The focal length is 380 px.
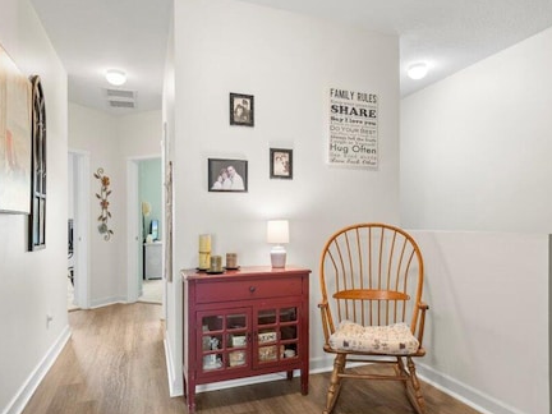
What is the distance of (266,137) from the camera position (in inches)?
111

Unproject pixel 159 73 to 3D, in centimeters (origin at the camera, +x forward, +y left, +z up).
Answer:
(412, 121, 138)

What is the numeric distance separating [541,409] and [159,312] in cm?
409

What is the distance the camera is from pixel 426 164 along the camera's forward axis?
4526 millimetres

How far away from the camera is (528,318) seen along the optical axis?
190cm

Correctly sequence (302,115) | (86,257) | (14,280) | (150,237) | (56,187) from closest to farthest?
(14,280)
(302,115)
(56,187)
(86,257)
(150,237)

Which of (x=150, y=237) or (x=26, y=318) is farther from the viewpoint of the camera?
(x=150, y=237)

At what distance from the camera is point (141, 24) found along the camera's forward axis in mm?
3151

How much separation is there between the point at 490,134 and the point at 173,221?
310cm

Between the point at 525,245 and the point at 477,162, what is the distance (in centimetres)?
215

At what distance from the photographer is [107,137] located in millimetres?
5410

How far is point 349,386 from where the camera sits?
250 cm

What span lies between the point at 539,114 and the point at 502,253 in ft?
6.03

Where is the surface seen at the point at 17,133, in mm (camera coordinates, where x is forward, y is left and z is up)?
(2223, 1443, 404)

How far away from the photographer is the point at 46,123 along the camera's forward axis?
3129 mm

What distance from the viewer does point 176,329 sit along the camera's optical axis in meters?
2.59

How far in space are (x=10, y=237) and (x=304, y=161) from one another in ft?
6.40

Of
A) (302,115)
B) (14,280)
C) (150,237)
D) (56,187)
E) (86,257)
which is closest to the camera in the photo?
(14,280)

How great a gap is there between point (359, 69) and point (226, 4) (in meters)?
1.13

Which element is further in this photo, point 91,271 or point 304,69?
point 91,271

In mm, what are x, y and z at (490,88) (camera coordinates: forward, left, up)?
(3713, -2094, 1146)

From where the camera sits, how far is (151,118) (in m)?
5.41
